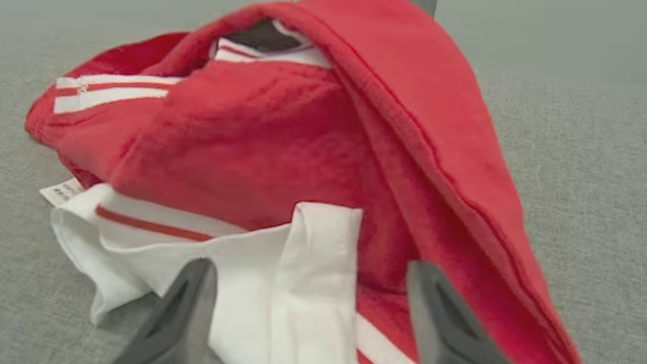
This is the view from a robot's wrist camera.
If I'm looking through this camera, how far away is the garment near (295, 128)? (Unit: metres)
roughly 0.146 m
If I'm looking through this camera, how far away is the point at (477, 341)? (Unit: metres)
roughly 0.082 m
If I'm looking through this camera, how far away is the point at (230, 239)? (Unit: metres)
roughly 0.159 m
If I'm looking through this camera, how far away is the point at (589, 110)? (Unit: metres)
roughly 0.293 m
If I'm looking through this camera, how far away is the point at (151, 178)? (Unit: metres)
roughly 0.151 m
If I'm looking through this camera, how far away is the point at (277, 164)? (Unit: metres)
roughly 0.150 m
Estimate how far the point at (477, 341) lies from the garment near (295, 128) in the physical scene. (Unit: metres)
roughly 0.085 m
